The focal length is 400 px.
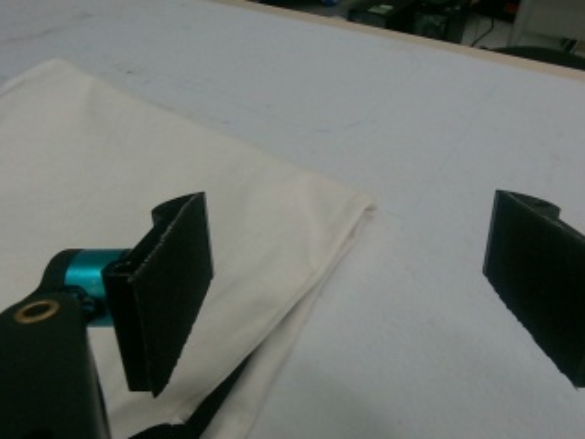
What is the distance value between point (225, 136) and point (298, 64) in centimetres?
13.7

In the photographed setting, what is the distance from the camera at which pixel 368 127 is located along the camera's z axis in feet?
0.969

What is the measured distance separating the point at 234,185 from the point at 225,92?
134 millimetres

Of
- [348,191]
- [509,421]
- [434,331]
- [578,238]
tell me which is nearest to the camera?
[578,238]

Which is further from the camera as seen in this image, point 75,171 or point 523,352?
point 75,171

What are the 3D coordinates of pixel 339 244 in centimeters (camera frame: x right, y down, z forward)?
(2.5, 1.3, 21.1)

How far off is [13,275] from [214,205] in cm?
10.5

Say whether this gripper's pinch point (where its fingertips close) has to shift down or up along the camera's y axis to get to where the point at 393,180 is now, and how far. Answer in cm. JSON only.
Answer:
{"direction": "up", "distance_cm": 3.1}

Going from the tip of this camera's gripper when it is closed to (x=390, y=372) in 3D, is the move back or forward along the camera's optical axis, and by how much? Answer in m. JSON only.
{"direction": "forward", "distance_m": 0.047}

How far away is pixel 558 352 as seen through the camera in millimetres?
77

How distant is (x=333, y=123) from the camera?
0.302m

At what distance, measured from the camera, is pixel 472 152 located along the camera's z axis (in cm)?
26.7

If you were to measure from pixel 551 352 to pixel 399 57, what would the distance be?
0.367 metres

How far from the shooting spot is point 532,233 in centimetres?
8.3

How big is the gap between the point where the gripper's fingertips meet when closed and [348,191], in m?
0.134

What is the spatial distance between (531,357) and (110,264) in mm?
165

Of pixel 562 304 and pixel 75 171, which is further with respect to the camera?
pixel 75 171

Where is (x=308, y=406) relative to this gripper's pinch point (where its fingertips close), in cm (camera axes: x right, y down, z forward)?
(-0.7, 6.5, 3.9)

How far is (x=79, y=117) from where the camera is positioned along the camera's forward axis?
320 millimetres

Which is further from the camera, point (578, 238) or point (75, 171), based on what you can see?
point (75, 171)

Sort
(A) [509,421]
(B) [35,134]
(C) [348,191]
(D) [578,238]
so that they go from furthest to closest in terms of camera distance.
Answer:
(B) [35,134]
(C) [348,191]
(A) [509,421]
(D) [578,238]

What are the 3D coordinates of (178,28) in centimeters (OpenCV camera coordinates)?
(-13.5, -22.7, 47.5)

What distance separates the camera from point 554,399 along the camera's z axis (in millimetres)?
148

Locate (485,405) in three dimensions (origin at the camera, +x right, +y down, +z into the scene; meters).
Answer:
(0.074, 0.071, 0.148)

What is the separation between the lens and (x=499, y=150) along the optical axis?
0.881 ft

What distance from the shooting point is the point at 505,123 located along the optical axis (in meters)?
0.293

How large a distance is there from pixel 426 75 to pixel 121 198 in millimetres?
280
